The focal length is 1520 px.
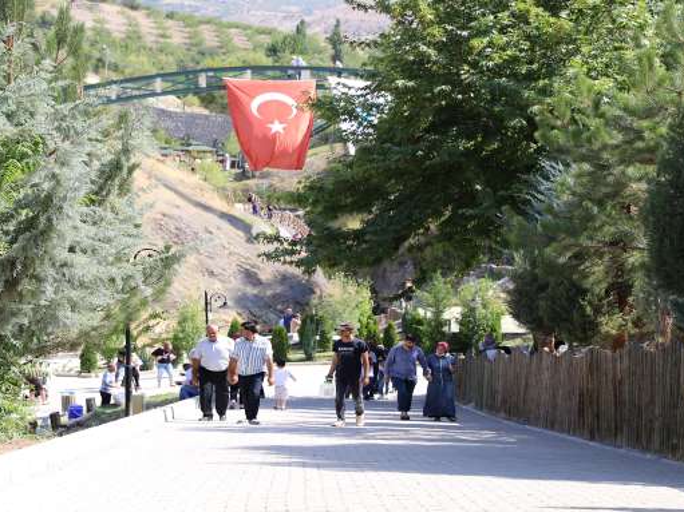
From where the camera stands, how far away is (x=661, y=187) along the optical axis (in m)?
18.2

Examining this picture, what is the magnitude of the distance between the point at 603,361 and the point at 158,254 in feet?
43.7

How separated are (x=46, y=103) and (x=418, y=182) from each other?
11.9 meters

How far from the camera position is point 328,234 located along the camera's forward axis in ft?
126

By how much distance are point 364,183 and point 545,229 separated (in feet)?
49.5

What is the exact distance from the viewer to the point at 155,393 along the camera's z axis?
46.1 meters

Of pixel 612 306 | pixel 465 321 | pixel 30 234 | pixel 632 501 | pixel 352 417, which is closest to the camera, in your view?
pixel 632 501

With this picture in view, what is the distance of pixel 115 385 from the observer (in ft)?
143

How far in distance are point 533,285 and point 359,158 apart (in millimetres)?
5227

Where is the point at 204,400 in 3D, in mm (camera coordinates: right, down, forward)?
(-2226, 2334, 24442)

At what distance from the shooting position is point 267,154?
4709cm

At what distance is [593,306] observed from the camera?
113ft

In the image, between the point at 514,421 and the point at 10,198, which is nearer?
the point at 10,198

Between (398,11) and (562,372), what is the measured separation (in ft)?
45.9

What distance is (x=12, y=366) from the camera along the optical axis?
993 inches

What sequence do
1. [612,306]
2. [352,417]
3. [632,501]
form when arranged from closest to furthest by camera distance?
1. [632,501]
2. [352,417]
3. [612,306]

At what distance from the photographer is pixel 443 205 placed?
3653 centimetres

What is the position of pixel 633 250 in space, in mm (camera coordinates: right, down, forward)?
(4497, -83, 23478)

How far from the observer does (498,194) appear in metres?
34.3

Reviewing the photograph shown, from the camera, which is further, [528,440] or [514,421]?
[514,421]

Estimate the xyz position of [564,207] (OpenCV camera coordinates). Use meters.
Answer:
(3.32, -0.72, 22.75)

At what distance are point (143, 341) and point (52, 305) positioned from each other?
166ft

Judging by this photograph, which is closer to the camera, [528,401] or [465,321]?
[528,401]
